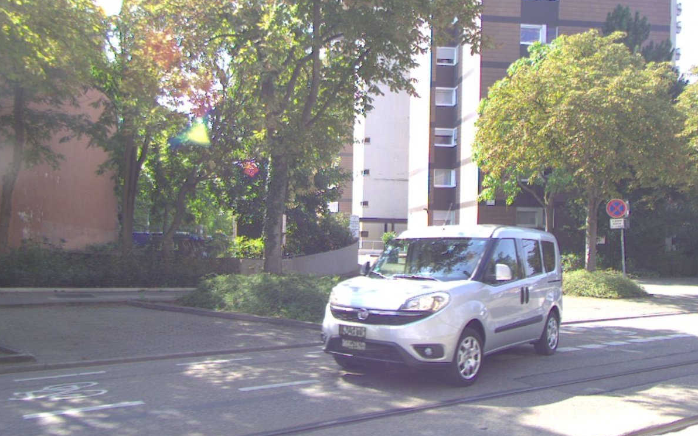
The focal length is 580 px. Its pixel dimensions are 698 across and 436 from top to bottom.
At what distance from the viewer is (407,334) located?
6.17 meters

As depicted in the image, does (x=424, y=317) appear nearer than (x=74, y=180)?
Yes

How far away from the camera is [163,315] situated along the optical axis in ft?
35.9

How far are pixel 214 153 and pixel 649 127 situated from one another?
13420 millimetres

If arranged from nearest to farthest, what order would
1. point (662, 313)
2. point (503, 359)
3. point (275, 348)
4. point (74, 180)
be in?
point (503, 359)
point (275, 348)
point (662, 313)
point (74, 180)

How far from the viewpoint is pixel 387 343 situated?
6.41 m

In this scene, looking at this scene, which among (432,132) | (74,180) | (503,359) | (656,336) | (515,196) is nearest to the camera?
(503,359)

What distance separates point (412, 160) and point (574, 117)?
27272 mm

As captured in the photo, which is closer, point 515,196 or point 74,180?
point 74,180

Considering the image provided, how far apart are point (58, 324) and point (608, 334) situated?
373 inches

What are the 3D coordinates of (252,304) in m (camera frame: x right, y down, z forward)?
(-1.99, 1.70, 11.66)

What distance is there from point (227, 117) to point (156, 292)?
727 centimetres

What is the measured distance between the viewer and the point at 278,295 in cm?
1166

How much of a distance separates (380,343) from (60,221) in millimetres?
27765

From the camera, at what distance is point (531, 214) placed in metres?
37.4

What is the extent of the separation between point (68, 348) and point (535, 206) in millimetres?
33501

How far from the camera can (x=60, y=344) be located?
7.86 meters

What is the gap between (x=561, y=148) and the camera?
20866 mm

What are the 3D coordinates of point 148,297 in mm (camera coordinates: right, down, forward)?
(-4639, 1774, 12983)

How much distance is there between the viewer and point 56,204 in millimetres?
28842

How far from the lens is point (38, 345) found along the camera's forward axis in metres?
7.80

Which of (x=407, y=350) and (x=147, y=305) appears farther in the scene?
(x=147, y=305)

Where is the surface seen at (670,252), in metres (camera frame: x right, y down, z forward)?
(17.06, 1.79, 32.01)
